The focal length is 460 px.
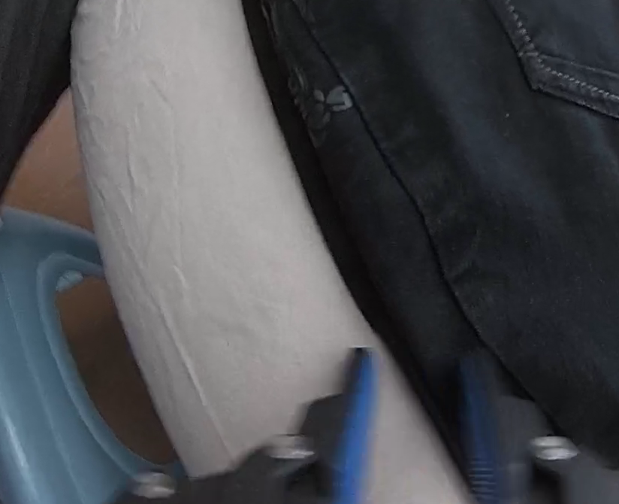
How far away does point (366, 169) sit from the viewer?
0.120 m

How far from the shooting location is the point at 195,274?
0.406 feet

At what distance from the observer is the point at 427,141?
0.120m

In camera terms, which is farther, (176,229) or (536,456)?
(176,229)

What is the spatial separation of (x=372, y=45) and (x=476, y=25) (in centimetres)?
3.7

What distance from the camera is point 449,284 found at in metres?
0.114

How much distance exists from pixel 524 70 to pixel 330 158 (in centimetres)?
6.8

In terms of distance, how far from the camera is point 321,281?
0.392 ft

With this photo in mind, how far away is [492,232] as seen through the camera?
11.5cm

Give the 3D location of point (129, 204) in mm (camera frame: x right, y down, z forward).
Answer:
(-55, -14, 131)

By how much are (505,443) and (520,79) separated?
0.107 m

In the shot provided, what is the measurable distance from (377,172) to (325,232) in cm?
2.1

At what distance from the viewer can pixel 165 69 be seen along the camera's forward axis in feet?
0.436

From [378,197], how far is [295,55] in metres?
0.049

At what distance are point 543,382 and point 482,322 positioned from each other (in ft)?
0.078

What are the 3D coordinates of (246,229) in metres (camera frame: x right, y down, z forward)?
(-0.017, -0.006, 0.124)

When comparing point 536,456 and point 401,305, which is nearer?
point 536,456

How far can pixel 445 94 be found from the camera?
12.2 centimetres

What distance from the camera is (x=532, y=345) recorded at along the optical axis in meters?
0.107

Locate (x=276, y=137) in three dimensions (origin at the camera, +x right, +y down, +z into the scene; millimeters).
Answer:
(-10, -32, 128)

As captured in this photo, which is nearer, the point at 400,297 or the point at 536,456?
the point at 536,456
